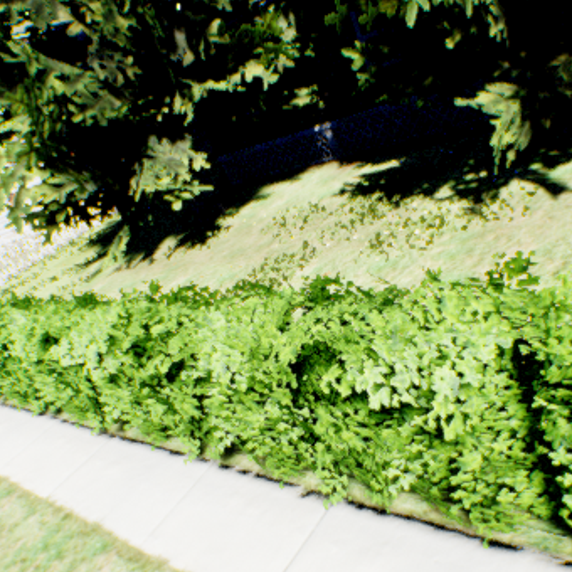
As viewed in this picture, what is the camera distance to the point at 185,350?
499cm

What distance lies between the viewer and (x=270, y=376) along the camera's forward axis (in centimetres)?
425

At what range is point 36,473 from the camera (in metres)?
7.44

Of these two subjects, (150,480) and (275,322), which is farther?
(150,480)

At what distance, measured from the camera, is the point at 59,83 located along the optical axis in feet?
40.3

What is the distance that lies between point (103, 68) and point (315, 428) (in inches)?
545

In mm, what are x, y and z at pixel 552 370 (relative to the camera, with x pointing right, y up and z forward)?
(1382, -445, 2673)

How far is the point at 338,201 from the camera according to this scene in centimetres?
1321

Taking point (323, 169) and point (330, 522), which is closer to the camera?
point (330, 522)

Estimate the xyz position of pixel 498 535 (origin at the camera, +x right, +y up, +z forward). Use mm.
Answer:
(1553, -1821, 3619)

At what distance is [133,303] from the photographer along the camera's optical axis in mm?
7020

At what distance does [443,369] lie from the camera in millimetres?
3062

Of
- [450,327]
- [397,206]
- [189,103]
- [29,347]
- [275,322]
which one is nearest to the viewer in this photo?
[450,327]

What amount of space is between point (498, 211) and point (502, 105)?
1669 millimetres

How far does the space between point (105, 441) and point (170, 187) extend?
701 cm

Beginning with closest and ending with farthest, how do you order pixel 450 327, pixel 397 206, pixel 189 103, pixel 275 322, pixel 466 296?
pixel 450 327
pixel 466 296
pixel 275 322
pixel 397 206
pixel 189 103

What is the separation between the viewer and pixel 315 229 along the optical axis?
39.6ft

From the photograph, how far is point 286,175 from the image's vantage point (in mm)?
18218

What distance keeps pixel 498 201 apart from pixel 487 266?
2295 millimetres

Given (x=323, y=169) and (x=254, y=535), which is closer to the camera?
(x=254, y=535)

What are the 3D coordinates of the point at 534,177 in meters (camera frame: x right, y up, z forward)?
(4.33, 1.83, 9.48)

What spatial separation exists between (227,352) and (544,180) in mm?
7121

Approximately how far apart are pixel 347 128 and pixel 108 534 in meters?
13.7
